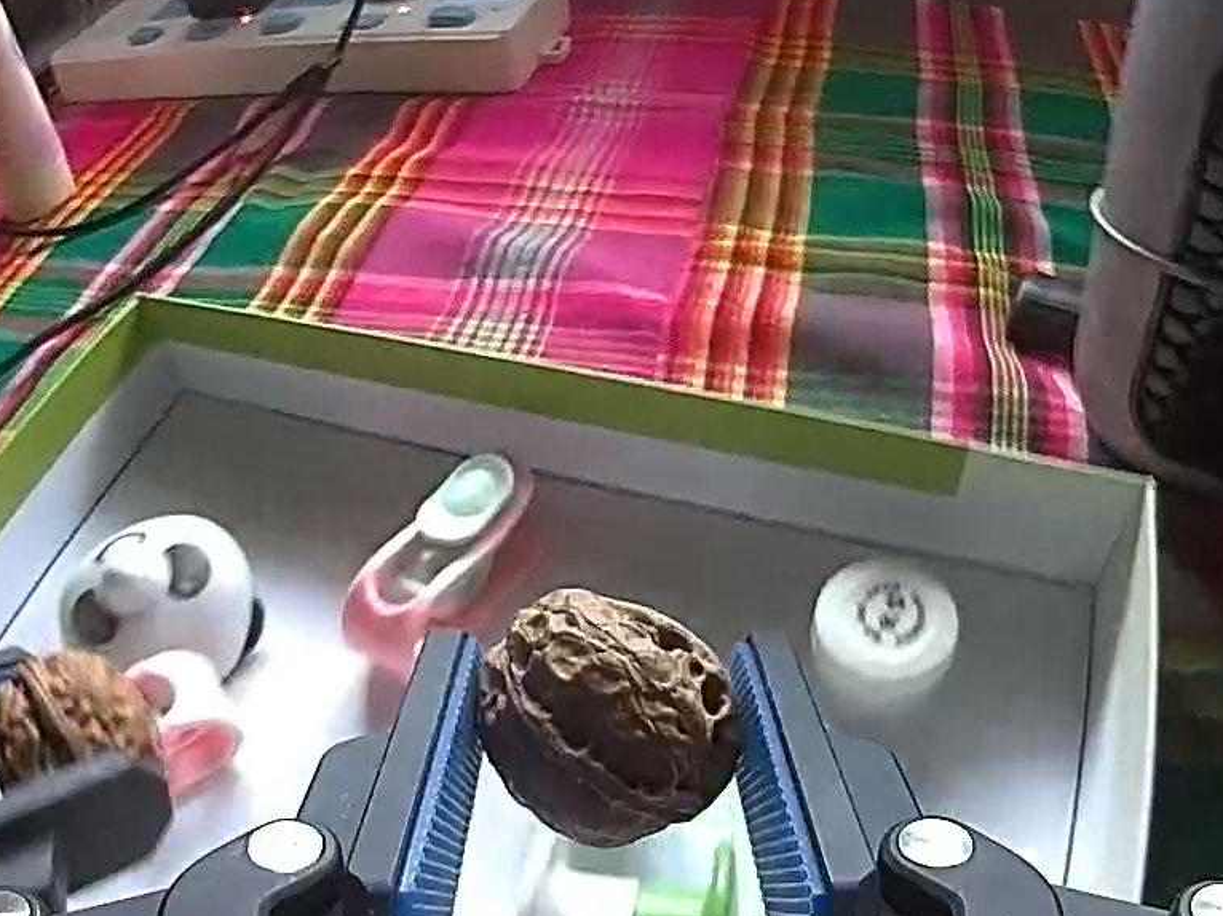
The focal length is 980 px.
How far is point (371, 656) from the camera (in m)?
0.183
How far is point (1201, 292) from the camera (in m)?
0.162
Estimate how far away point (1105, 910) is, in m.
0.071
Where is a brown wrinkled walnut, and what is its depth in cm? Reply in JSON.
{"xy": [607, 712], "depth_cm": 10.3}
